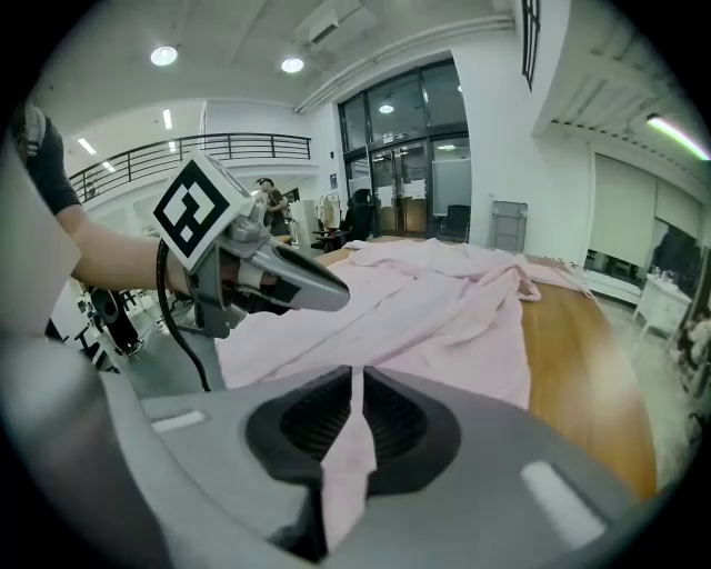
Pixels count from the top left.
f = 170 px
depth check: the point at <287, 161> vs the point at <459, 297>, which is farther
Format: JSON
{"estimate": "point at <287, 161>"}
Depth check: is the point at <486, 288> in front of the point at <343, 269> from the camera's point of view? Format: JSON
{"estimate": true}
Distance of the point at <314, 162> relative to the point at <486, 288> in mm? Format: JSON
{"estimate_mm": 6170}
